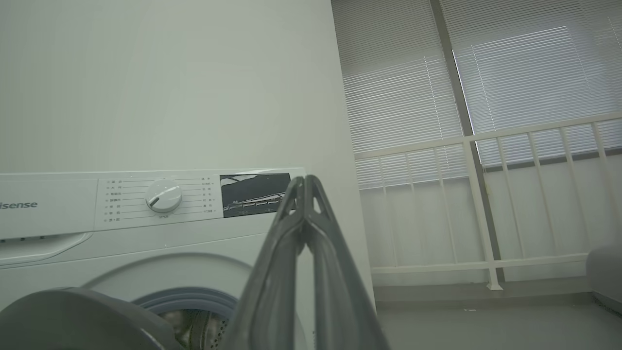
(1) Determine whether the point at (105, 192) or the point at (477, 333) is closer to the camera.
Solution: the point at (105, 192)
(2) Work out how far the point at (390, 259) is from the point at (492, 284). No need to be exact. Don't use digits.
Solution: sixty-five centimetres
(3) Of the point at (501, 261) and the control panel near (161, 197), which lies nearer to the camera?
Solution: the control panel near (161, 197)
(4) Let me know how far beyond the point at (181, 175) the point at (492, 284) sits along the viewing direction. No need to be exact. Don't use digits.
Solution: one hundred eight centimetres
(5) Depth ordering question: the point at (407, 301) in front of the point at (390, 259) relative to the camera? Return a boolean.
Solution: true
